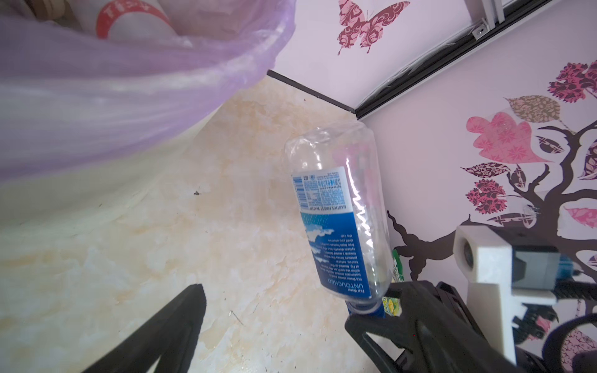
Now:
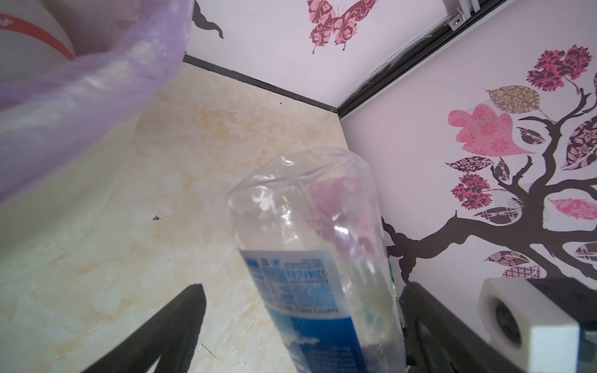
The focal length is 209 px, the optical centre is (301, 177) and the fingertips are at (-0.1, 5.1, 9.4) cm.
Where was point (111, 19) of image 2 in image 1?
[194, 10]
